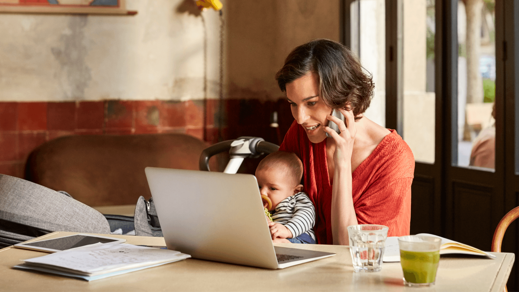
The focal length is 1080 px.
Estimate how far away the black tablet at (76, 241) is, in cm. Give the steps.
Edges: (13, 246), (125, 239)
Real span ≈ 29.4 cm
Apparent span = √((125 − 13)² + (246 − 239)²) = 112 px
Distance = focal length × real span ÷ apparent span = 1080 × 29.4 ÷ 112 = 283.5 cm
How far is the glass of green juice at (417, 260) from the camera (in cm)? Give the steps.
Edges: (419, 235), (419, 286)
Real span ≈ 11.5 cm
Apparent span = 286 − 235 = 51 px
Distance = focal length × real span ÷ apparent span = 1080 × 11.5 ÷ 51 = 243.5 cm
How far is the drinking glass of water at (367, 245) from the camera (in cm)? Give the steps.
Edges: (367, 224), (367, 271)
Real span ≈ 11.1 cm
Apparent span = 271 − 224 = 47 px
Distance = focal length × real span ÷ apparent span = 1080 × 11.1 ÷ 47 = 255.1 cm
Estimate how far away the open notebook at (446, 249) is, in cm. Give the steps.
Edges: (383, 259), (494, 255)
Real span ≈ 27.0 cm
Apparent span = √((494 − 383)² + (259 − 255)²) = 111 px
Distance = focal length × real span ÷ apparent span = 1080 × 27.0 ÷ 111 = 262.7 cm
